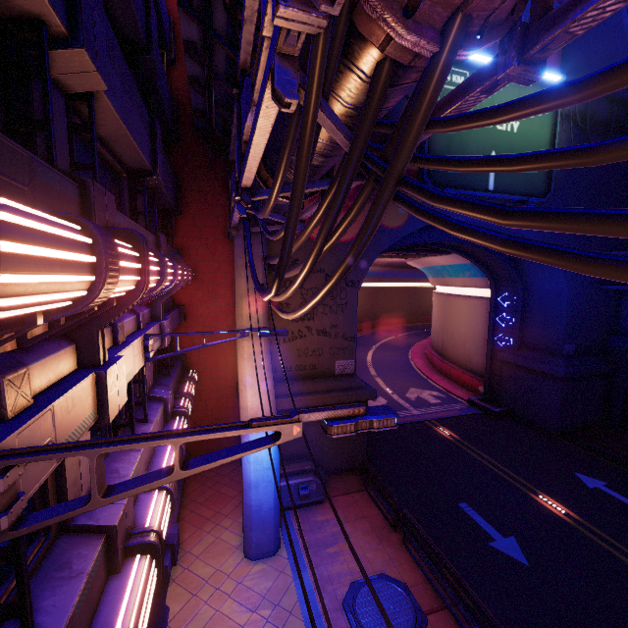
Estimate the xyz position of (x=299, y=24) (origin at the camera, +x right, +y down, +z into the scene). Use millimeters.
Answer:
(-96, -1957, 2119)

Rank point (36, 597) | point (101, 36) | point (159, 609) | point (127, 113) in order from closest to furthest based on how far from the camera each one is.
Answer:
1. point (36, 597)
2. point (101, 36)
3. point (127, 113)
4. point (159, 609)

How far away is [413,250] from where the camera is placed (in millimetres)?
21281

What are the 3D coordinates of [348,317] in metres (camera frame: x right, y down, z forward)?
(1.59, 0.16, 14.30)

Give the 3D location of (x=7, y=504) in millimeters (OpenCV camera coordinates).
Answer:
(-2188, 1362, 2240)

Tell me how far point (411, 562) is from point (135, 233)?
12015 mm

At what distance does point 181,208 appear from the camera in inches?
537

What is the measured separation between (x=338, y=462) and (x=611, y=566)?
963 centimetres

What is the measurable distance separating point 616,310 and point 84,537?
26906 millimetres

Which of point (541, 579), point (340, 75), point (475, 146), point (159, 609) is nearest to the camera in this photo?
point (340, 75)

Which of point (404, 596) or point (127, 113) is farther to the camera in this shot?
point (404, 596)

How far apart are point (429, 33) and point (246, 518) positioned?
464 inches

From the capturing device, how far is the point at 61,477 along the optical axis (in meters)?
4.18

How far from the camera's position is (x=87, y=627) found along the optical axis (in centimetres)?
376

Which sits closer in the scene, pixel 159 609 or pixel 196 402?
pixel 159 609

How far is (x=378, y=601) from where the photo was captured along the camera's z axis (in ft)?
7.86

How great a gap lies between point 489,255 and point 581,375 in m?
8.64

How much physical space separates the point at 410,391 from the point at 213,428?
83.4ft

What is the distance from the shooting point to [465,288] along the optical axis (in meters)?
27.4

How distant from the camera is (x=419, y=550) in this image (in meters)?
9.83

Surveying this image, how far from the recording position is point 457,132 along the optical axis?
14.2 metres

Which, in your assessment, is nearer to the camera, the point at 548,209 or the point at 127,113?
the point at 548,209

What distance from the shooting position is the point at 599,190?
18.0 meters
